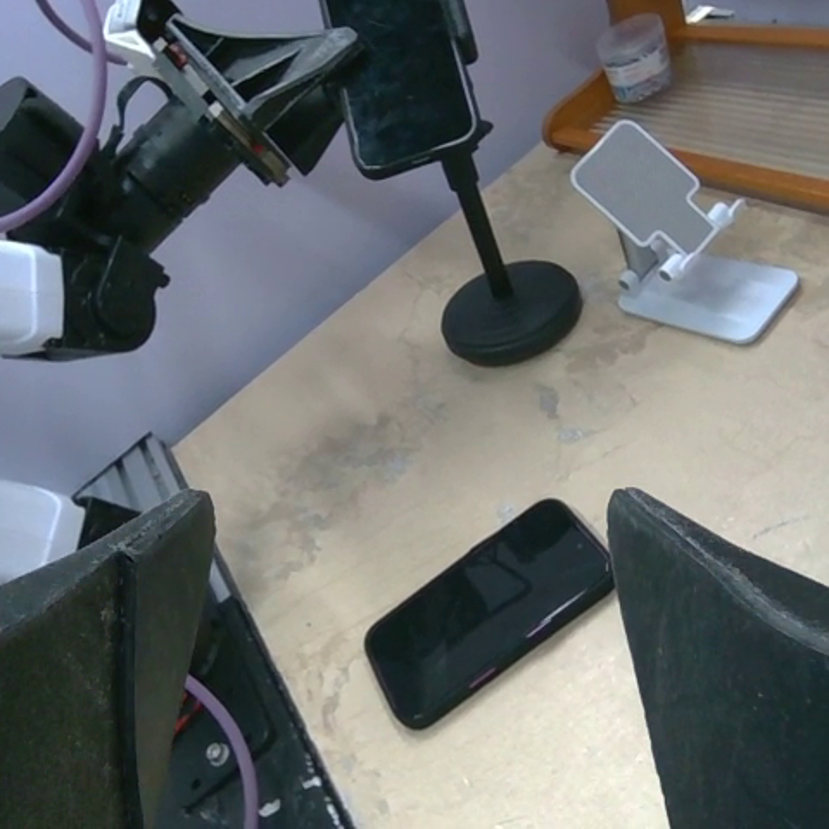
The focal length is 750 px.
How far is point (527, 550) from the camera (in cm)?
44.7
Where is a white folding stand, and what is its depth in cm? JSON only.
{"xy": [696, 292], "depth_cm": 52.0}
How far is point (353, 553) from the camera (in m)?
0.528
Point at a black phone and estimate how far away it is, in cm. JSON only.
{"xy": [411, 116], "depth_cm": 43.0}
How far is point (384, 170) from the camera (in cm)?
43.3
